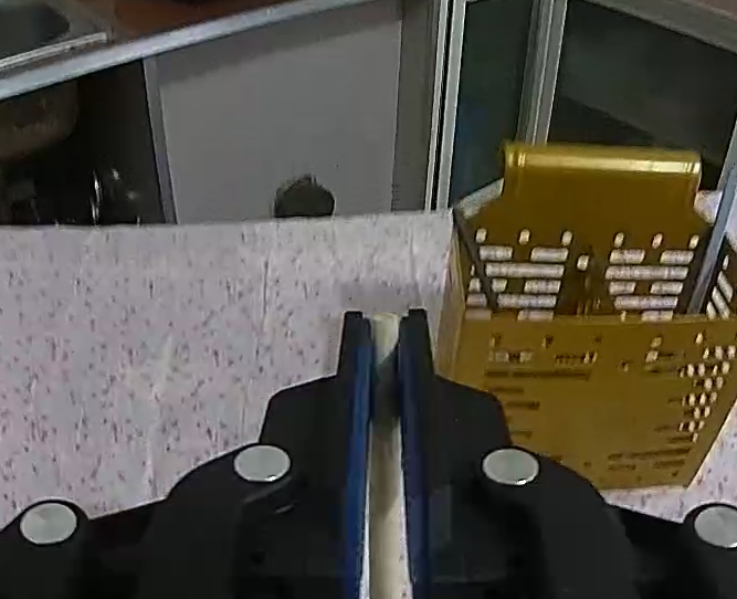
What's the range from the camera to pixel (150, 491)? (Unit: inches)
Approx. 13.7 inches
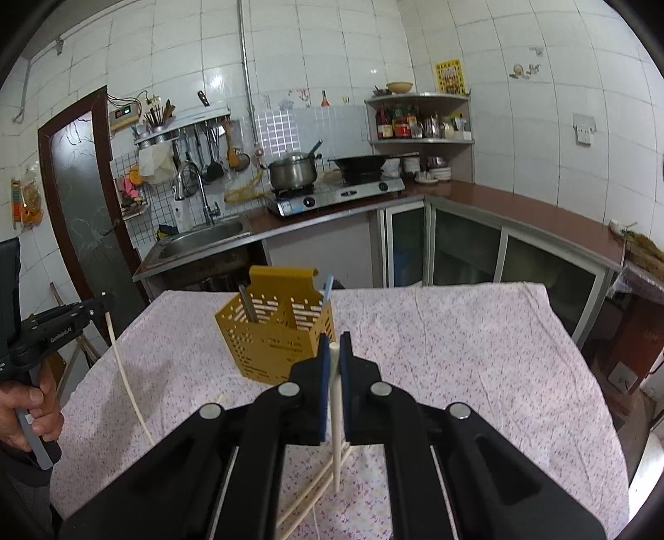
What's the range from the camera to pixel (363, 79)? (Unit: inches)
Approx. 58.1 inches
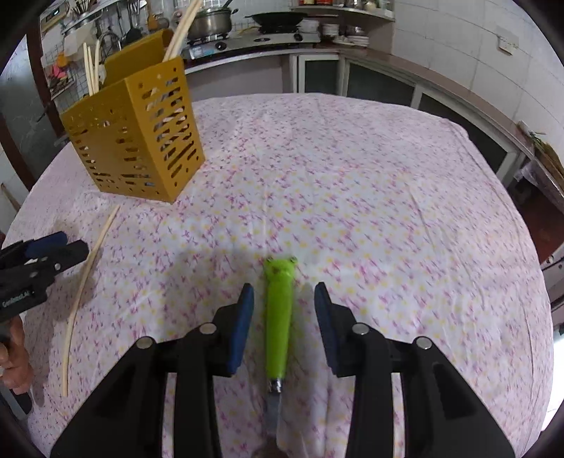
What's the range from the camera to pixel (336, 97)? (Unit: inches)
Approx. 13.3 inches
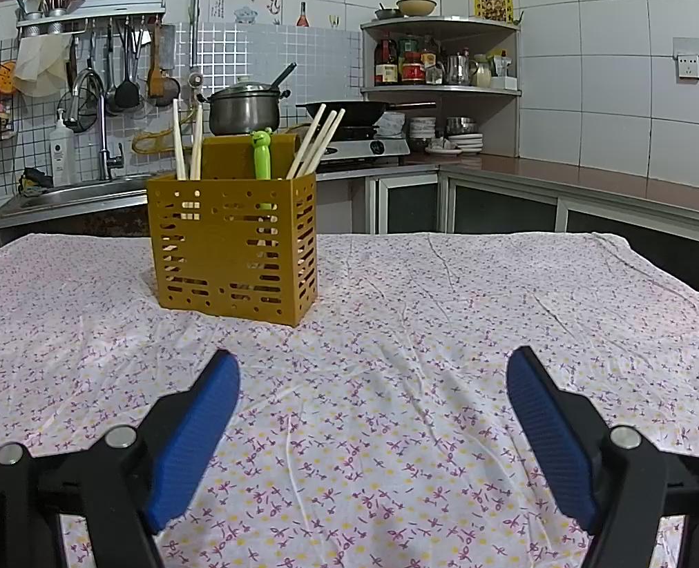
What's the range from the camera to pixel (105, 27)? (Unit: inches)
Approx. 45.6 inches
